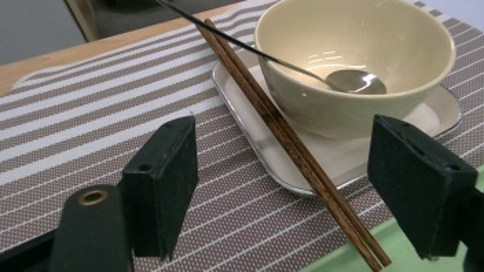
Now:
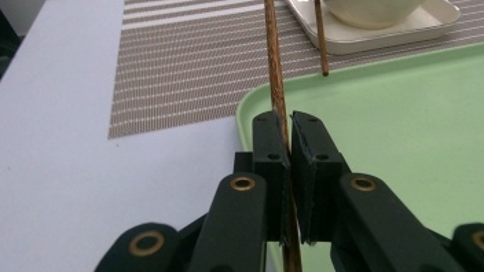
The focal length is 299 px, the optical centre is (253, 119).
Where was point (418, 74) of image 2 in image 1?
hidden
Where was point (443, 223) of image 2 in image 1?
out of view
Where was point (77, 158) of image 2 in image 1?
out of view
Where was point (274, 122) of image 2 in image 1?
on the gripper
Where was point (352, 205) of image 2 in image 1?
on the gripper
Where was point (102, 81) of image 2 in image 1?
out of view
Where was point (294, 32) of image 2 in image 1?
[246, 157]
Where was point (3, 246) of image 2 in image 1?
out of view
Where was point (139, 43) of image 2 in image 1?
[7, 221]
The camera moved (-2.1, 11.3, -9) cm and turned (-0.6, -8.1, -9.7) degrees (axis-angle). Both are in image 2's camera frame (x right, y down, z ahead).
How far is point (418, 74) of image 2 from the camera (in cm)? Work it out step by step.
Match in image 1: hidden, so can't triangulate
Depth ≈ 24.3 cm
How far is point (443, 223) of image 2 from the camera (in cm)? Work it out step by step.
Match in image 1: out of view, so can't triangulate
Depth ≈ 16.0 cm
